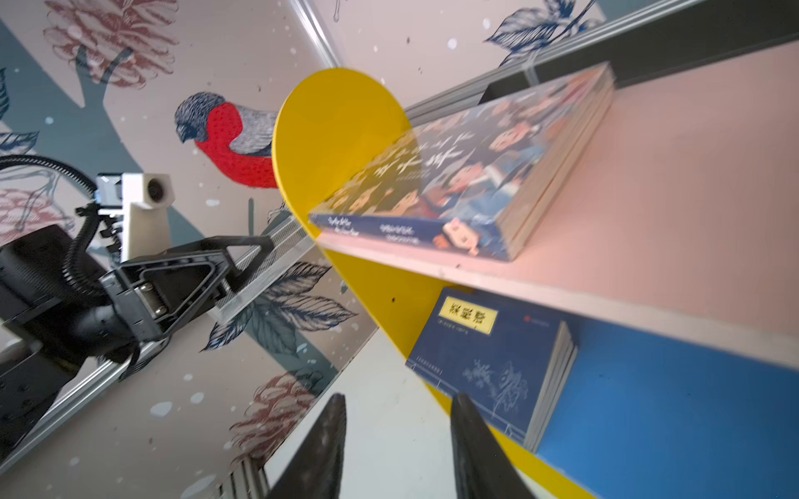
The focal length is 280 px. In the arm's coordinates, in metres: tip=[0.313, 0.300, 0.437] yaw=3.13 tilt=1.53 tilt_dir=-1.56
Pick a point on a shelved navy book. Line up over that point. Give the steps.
Shelved navy book: at (495, 349)
Spot straight below the gripper: (417, 434)
Offset right in the picture: about 0.027 m
Offset up in the picture: about 0.187 m
Picture right, in the arm's axes = (cos(yaw), sin(yaw)) = (cos(3.13), sin(3.13)) = (-1.000, 0.012)
Picture up, in the arm's axes = (-sin(yaw), cos(yaw)) = (-0.012, -1.000)
Move = offset right * picture right + offset up * picture up = 0.027 * (-1.000, 0.012) + 0.187 * (-0.012, -1.000) = (-0.029, -0.187) m
Target = tip + move = (0.313, 0.300) + (-0.029, -0.187) = (0.284, 0.113) m
Distance to move = sqrt((-0.029)^2 + (-0.187)^2) = 0.189 m
Lined up before the move (within 0.02 m)? 0.189 >= 0.02, so no
